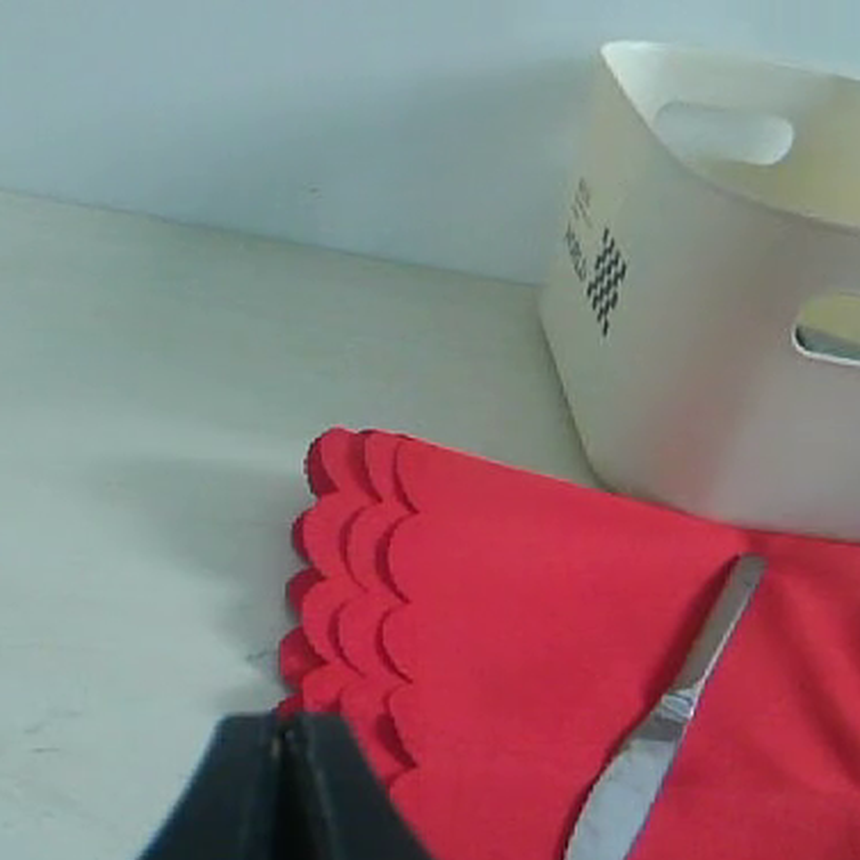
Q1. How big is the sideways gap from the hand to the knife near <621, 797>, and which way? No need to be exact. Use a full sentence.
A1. The horizontal offset in the image from the tool tip to the knife near <621, 797> is 105 millimetres to the right.

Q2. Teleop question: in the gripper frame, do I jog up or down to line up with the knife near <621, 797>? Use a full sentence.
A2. For pointing at the knife near <621, 797>, the required vertical shift in gripper coordinates is down.

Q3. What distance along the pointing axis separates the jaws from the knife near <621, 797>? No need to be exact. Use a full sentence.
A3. Counting only the direction the gripper points, the knife near <621, 797> is ahead of the jaw tips by 197 millimetres.

